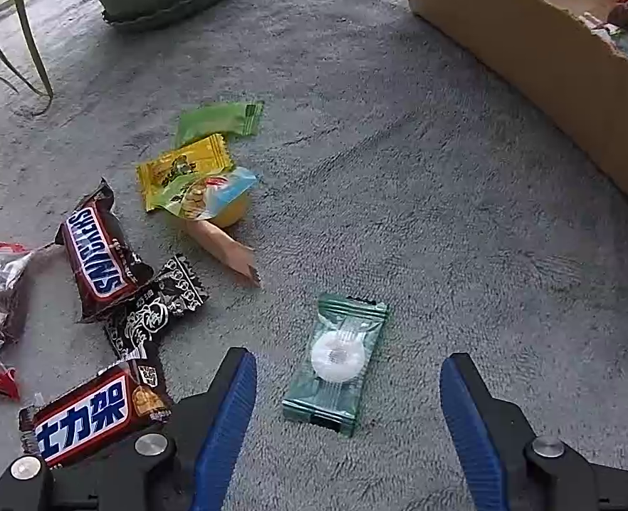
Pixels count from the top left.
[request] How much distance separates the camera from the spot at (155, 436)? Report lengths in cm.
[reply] 7.8
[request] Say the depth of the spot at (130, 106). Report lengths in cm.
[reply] 24.8
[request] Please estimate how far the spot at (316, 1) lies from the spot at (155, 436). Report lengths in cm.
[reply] 27.1
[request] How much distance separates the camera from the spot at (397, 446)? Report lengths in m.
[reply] 0.130
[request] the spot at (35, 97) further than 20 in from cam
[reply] no
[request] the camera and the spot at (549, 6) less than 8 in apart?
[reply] yes
